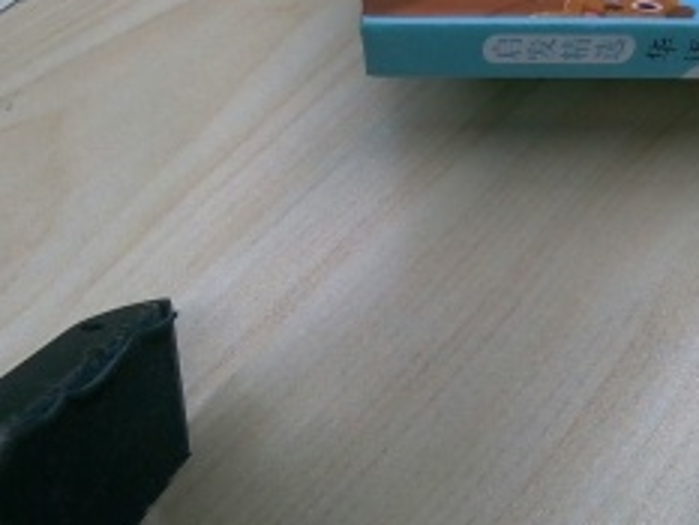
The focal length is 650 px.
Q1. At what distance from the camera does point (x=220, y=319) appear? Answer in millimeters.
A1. 109mm

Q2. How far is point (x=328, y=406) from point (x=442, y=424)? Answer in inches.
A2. 0.7in

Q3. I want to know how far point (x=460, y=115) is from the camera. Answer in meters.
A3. 0.123m

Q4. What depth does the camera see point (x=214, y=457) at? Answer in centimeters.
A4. 9.8cm

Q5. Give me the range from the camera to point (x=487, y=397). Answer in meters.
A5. 0.097m

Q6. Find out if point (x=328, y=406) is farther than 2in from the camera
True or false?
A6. True

